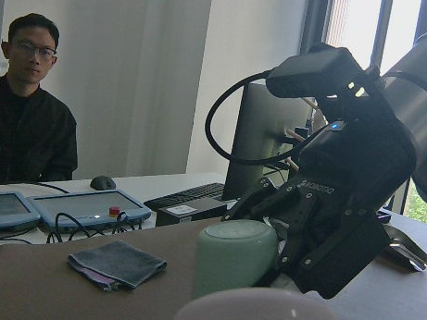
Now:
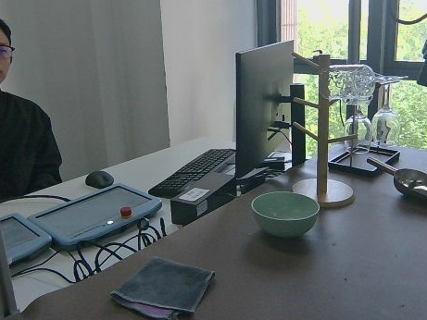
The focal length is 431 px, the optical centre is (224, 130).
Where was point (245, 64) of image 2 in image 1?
[252, 98]
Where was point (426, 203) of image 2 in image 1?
[397, 260]
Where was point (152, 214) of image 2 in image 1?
[138, 220]
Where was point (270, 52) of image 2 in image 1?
hidden
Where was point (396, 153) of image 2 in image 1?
[387, 216]
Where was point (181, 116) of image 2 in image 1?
[201, 153]
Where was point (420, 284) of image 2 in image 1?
[358, 318]
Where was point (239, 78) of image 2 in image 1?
[242, 105]
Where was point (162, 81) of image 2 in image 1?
[191, 116]
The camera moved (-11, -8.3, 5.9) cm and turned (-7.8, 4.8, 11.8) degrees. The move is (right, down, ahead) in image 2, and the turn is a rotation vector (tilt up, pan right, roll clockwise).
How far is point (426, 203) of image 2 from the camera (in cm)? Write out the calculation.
Same point in image 1: (397, 260)
Lens distortion: small
With the camera's turn undone = (397, 260) rotated by (7.8, -4.8, -11.8) degrees = (368, 164)
Shift in x = 368 - 426 = -58 px
Pixels from centre = 368 - 224 = 144 px
Depth = (focal length · move right - pixels from centre · move ahead) / shift = (431 · (-11) - 144 · 5.9) / (-58) = (-4741 - 849.6) / (-58) = -5590.6 / (-58) = 96.4 cm
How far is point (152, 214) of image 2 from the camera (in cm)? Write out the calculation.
Same point in image 1: (138, 220)
Lens distortion: small
With the camera's turn undone = (138, 220) rotated by (7.8, -4.8, -11.8) degrees = (117, 181)
Shift in x = 117 - 152 = -35 px
Pixels from centre = 117 - 224 = -107 px
Depth = (focal length · move right - pixels from centre · move ahead) / shift = (431 · (-11) - (-107) · 5.9) / (-35) = (-4741 - (-631.3)) / (-35) = -4109.7 / (-35) = 117.4 cm
